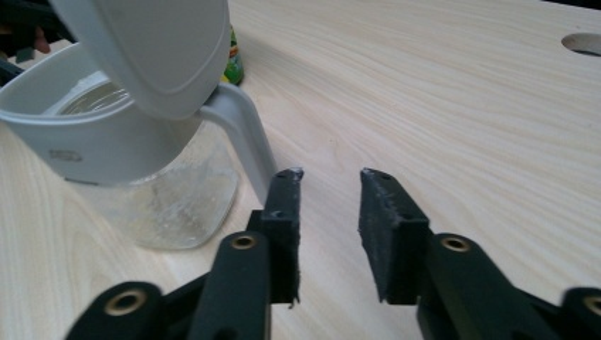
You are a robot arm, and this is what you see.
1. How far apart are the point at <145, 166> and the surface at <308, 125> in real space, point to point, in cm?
14.7cm
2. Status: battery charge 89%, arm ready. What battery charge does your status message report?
89%
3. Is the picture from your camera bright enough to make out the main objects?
Yes, the scene is evenly and brightly lit, so the main objects are easy to make out.
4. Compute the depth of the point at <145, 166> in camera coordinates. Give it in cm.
13.9cm
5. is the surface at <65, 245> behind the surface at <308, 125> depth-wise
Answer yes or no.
no
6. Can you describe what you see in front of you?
My two black gripper fingers reach over a light wood-grain table. On the left is a clear container with a pale grey top section, a raised lid and a handle. Part of a green item shows behind it, and there is a hole in the tabletop at the upper right.
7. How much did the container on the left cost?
I can't tell its price from a photo.
